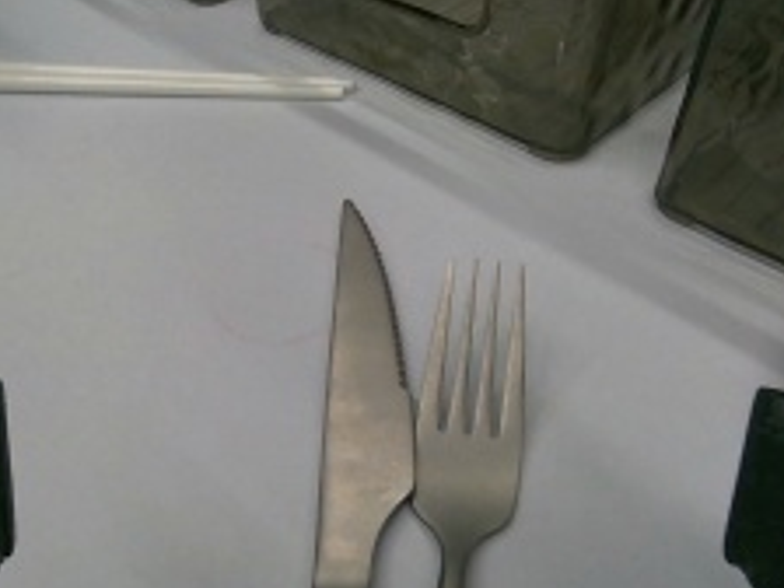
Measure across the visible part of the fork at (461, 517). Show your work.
Physical size ≈ 1.8 cm
Opposite edges: (420, 516), (508, 520)
Size in pixels = √((508 − 420)² + (520 − 516)²) = 88 px
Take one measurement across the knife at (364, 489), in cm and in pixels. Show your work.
Physical size ≈ 1.8 cm
Opposite edges: (322, 486), (406, 492)
Size in pixels = √((406 − 322)² + (492 − 486)²) = 84 px
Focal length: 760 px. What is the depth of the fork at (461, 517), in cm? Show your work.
Depth = focal length × physical size / size in pixels = 760 × 1.8 / 88 = 15.5 cm
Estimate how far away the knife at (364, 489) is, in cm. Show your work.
Depth = focal length × physical size / size in pixels = 760 × 1.8 / 84 = 16.3 cm
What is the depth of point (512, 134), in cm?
23.5
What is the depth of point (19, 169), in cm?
26.0
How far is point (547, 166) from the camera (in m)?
0.23
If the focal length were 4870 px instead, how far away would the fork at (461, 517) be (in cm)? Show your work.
Depth = focal length × physical size / size in pixels = 4870 × 1.8 / 88 = 99.6 cm
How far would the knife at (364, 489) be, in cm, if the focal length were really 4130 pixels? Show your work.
Depth = focal length × physical size / size in pixels = 4130 × 1.8 / 84 = 88.5 cm
